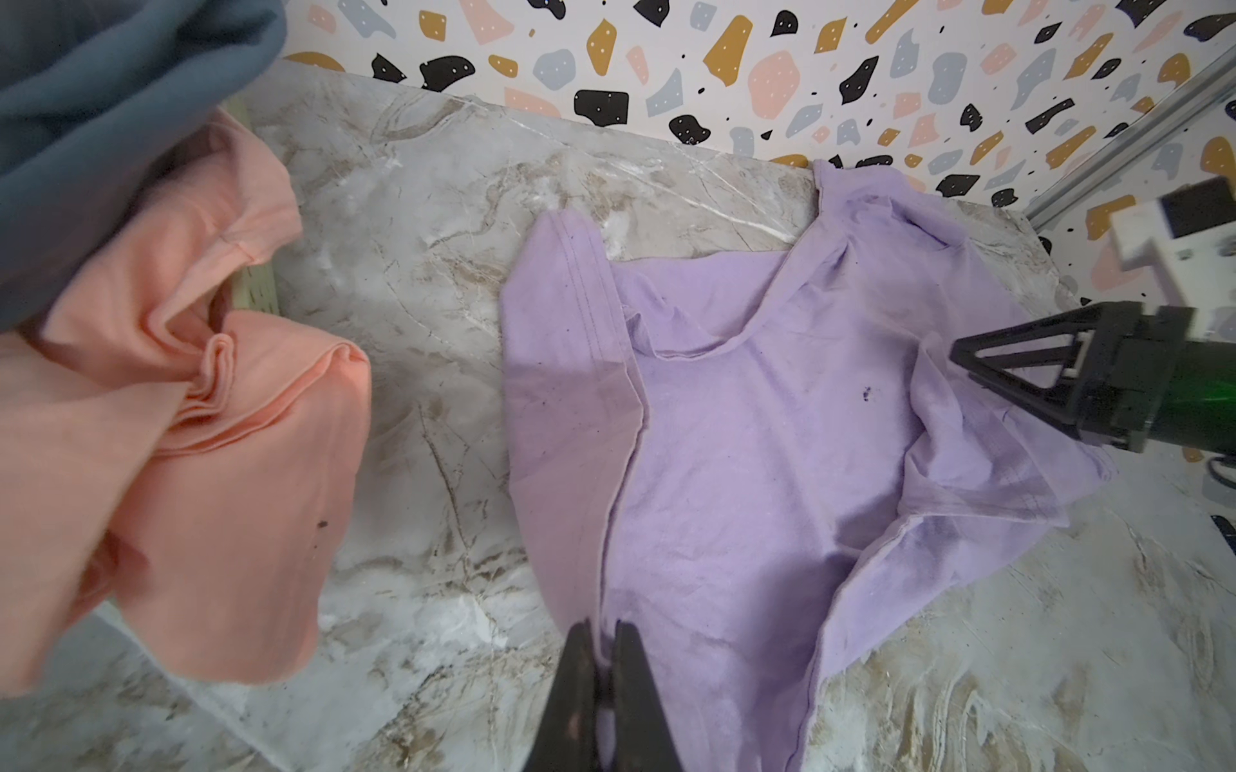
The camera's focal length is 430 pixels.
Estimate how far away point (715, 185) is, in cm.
44.3
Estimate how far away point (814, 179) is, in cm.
49.8
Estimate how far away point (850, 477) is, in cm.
34.2
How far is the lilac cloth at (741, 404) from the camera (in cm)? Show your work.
Real size ≈ 36.4 cm
Edge pixels: (570, 211), (921, 607)
Size in the image = √((921 − 570)² + (607 − 211)²) = 529 px
Depth = focal length × real size / size in the image = 430 × 36.4 / 529 = 29.6 cm
